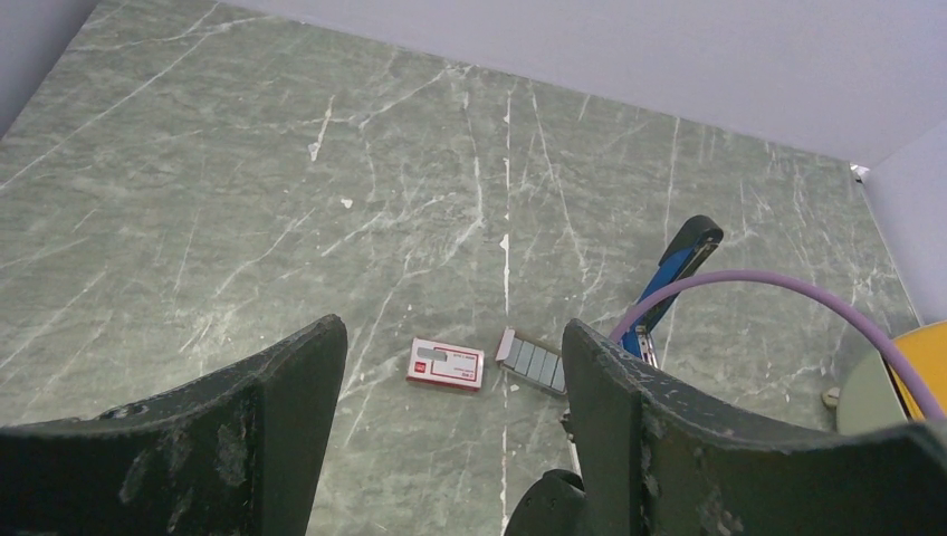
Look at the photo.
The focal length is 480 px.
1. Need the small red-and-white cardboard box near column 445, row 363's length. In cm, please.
6.9 cm
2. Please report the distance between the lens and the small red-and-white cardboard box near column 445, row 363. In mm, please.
447 mm
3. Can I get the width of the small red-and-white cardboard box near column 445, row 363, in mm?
37 mm
